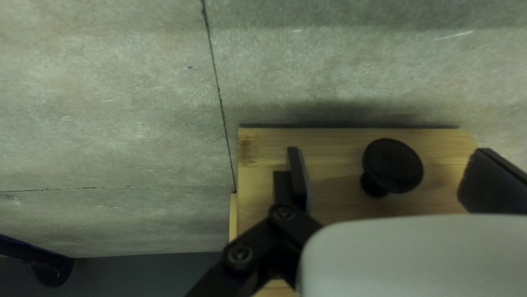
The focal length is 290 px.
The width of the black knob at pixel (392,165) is 32 millimetres.
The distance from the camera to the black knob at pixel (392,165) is 155 millimetres.
